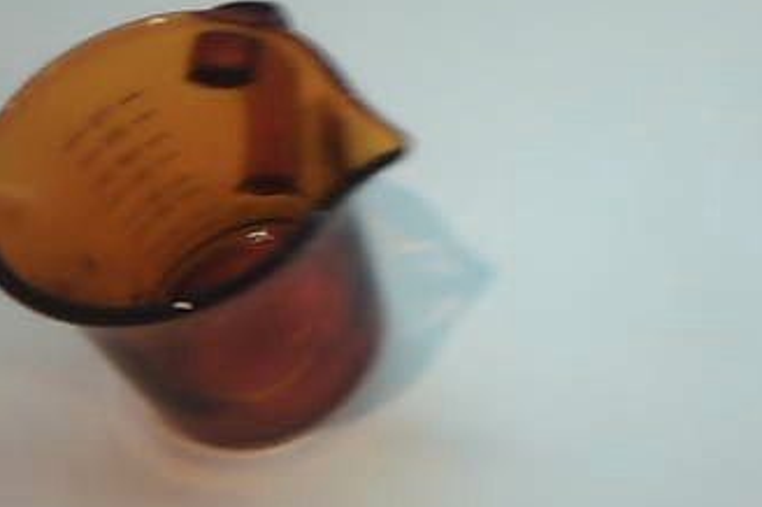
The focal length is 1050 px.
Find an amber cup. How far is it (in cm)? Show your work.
Pixel: (156, 191)
Edges: (53, 60), (364, 371)
Size in pixels = √((364 - 53)² + (371 - 60)²) = 440 px
True size ≈ 7.9 cm
Distance = focal length · true size / size in pixels = 1050 · 7.9 / 440 = 18.9 cm
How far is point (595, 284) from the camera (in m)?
0.22
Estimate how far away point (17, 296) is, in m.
0.15
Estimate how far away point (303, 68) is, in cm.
17.5
